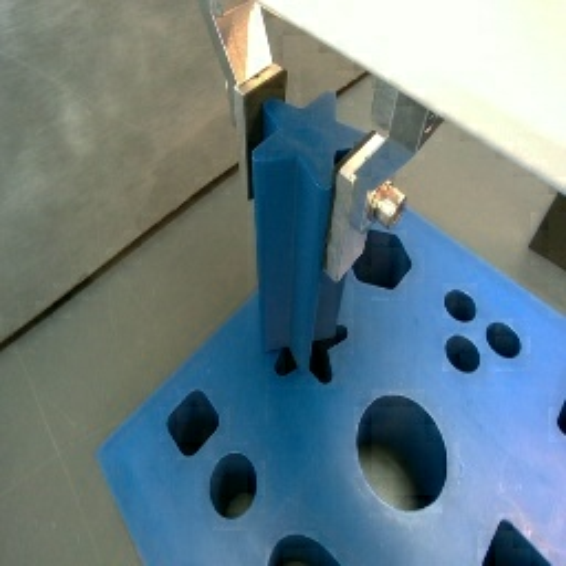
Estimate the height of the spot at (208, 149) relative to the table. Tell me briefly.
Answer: It's 2.4 centimeters up.
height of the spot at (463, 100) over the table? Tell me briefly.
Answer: Its height is 18.3 centimeters.
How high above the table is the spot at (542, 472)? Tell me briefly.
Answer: Its height is 4.9 centimeters.
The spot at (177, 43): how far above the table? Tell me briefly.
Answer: It's 8.4 centimeters up.
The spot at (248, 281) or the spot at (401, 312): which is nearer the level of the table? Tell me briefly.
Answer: The spot at (248, 281) is lower.
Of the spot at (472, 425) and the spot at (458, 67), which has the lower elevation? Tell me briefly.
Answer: The spot at (472, 425) is lower.
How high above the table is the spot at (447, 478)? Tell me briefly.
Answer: Its height is 5.0 centimeters.
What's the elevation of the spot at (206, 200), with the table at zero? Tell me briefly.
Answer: It's 0.0 centimeters up.
